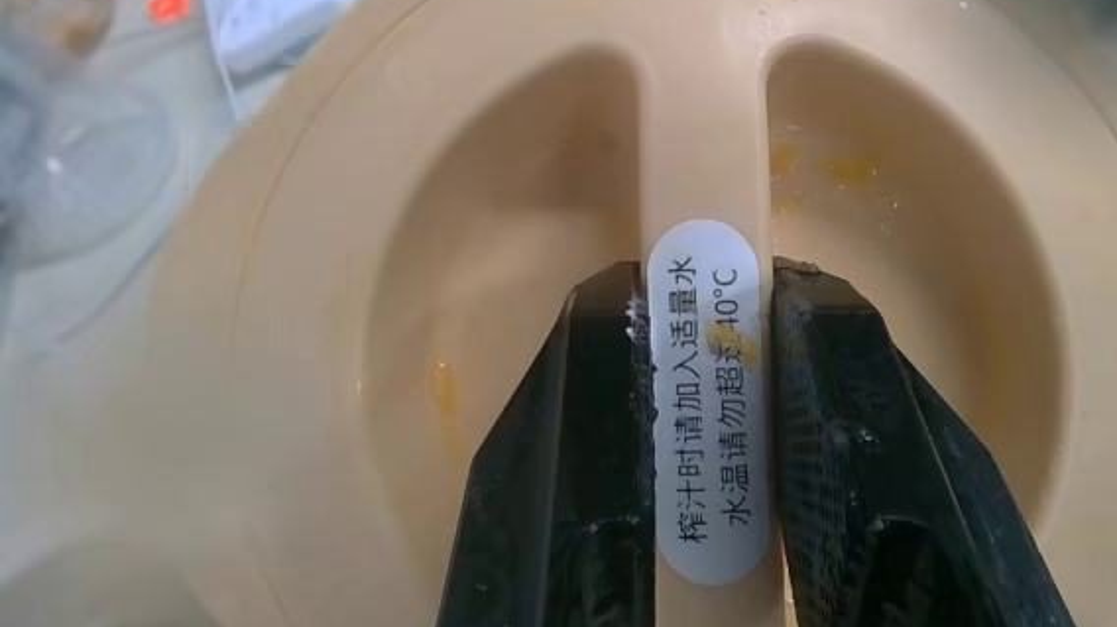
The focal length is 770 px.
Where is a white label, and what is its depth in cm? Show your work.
Pixel: (705, 429)
Opposite edges: (702, 219), (715, 584)
Apparent size = sqrt((715 - 702)^2 + (584 - 219)^2) = 365 px
Real size: about 4.1 cm
Depth = focal length * real size / apparent size = 770 * 4.1 / 365 = 8.6 cm
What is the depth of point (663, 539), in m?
0.083
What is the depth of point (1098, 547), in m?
0.091
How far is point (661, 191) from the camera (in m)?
0.095
